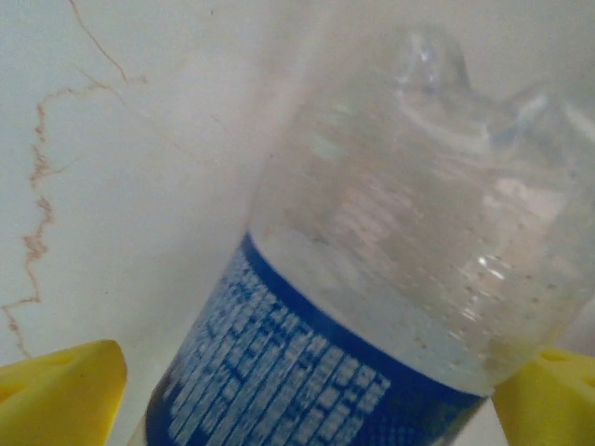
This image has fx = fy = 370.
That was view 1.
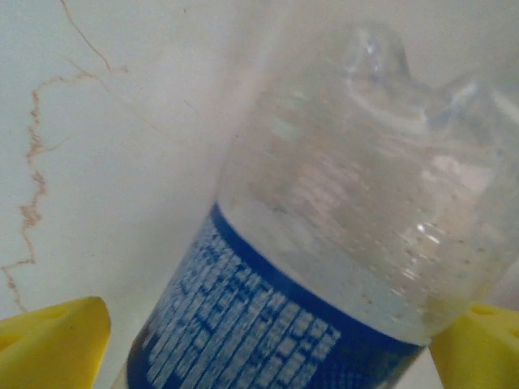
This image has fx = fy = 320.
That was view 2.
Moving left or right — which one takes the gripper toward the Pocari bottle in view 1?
right
